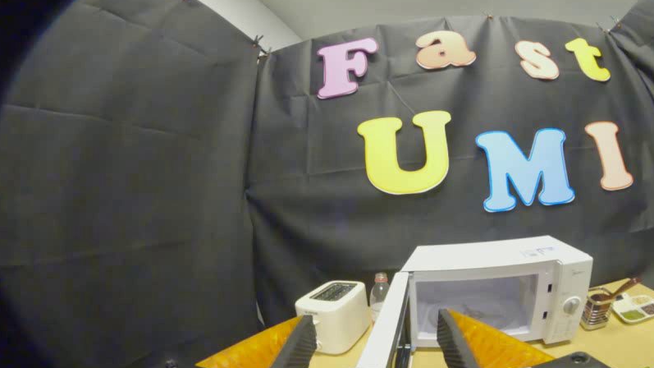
closest to lens, the spot at pixel (272, 62) or the spot at pixel (322, 340) = spot at pixel (322, 340)
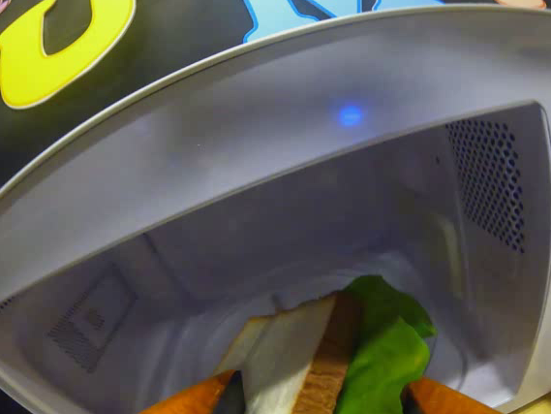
closest to lens, the spot at pixel (510, 398) or the spot at pixel (97, 68) = spot at pixel (510, 398)
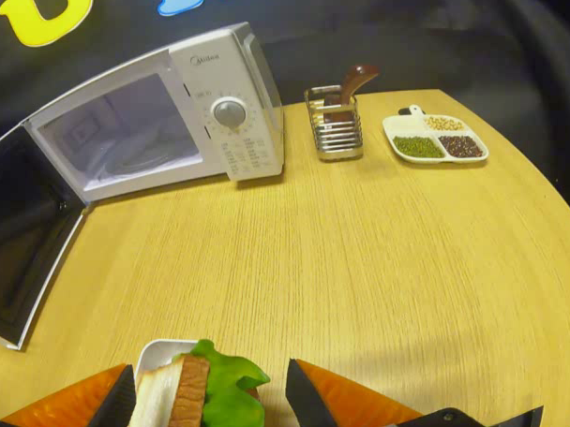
closest to lens, the spot at pixel (182, 169) or the spot at pixel (399, 244) = spot at pixel (399, 244)
